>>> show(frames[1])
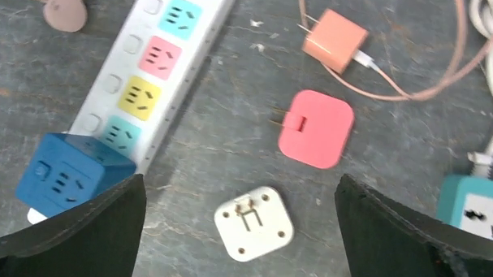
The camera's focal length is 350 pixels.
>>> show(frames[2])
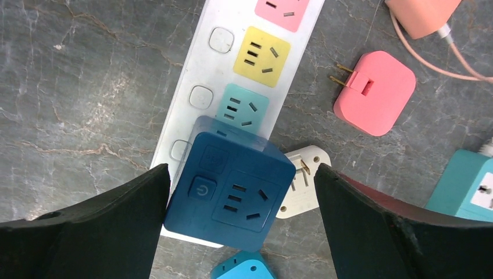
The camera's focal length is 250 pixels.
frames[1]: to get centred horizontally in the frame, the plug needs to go left.
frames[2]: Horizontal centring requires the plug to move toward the left.
